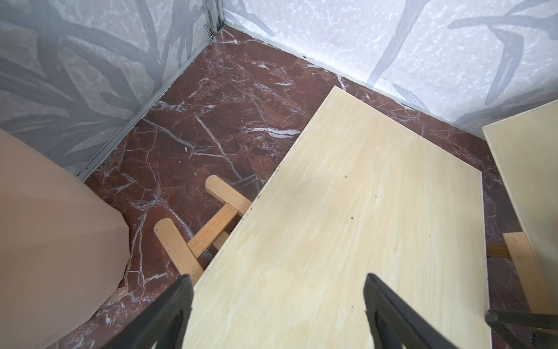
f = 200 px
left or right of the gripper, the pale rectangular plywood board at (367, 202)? right
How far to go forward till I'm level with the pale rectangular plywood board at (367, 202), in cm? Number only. 16.0
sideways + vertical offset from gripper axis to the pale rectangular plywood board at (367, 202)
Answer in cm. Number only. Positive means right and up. [12.3, -6.6]
